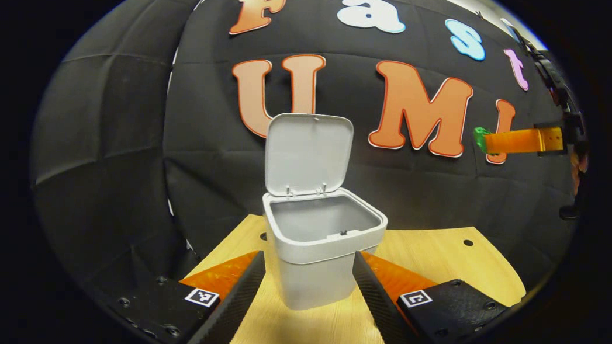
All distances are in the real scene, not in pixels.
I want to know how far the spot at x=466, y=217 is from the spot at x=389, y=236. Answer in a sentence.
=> Measured point to point, the spot at x=466, y=217 and the spot at x=389, y=236 are 17.6 inches apart.
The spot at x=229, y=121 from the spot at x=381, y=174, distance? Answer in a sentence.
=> Measured in 3D, the distance from the spot at x=229, y=121 to the spot at x=381, y=174 is 23.8 inches.
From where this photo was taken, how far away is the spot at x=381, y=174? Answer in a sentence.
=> Measured from the camera, the spot at x=381, y=174 is 25.0 inches away.
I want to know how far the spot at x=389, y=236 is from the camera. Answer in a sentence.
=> From the lens, the spot at x=389, y=236 is about 28.0 inches away.
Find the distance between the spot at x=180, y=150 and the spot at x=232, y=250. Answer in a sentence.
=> The segment joining the spot at x=180, y=150 and the spot at x=232, y=250 has a length of 19.6 inches.
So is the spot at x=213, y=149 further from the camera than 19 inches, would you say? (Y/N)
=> Y
